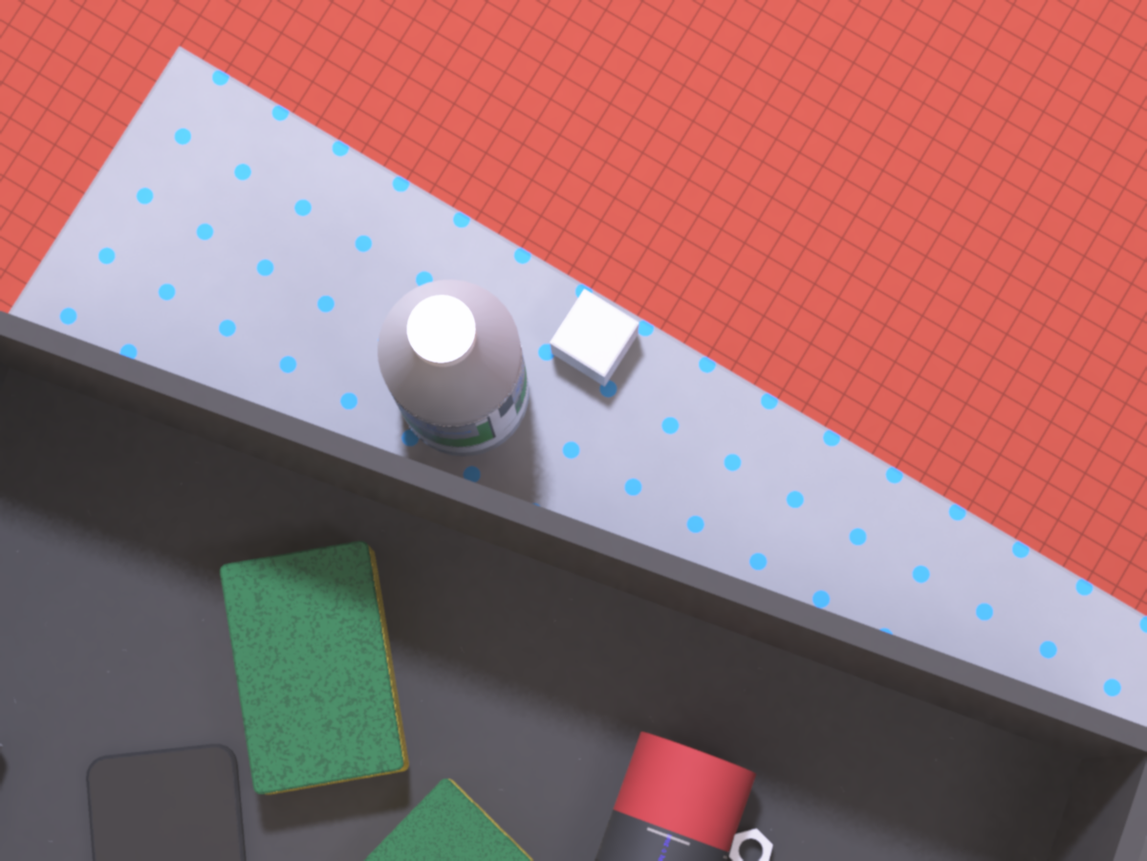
What is the distance between the camera and the block at pixel (594, 338)?
[A] 199 cm [B] 86 cm [C] 131 cm [D] 304 cm
C
What is the distance between the camera and the spot at pixel (400, 27)?
[A] 124 cm [B] 233 cm [C] 66 cm
B
What is the distance between the camera and the spot at pixel (543, 848)?
[A] 627 cm [B] 130 cm [C] 286 cm
B
What is the distance between the camera and the sponge at pixel (313, 668)?
[A] 29 cm [B] 268 cm [C] 128 cm [D] 61 cm
C
What is the distance between the camera and the nut at pixel (754, 835)?
[A] 72 cm [B] 129 cm
B
What is the distance between the camera and the bottle at pixel (455, 366)?
[A] 205 cm [B] 118 cm [C] 355 cm
B
Give me the direct distance from the spot at pixel (543, 848) to the sponge at pixel (313, 668).
[A] 15 cm [B] 22 cm [C] 51 cm [D] 34 cm
A
which one is more distant the spot at pixel (708, 132) or the spot at pixel (274, 817)
[A] the spot at pixel (274, 817) [B] the spot at pixel (708, 132)
B
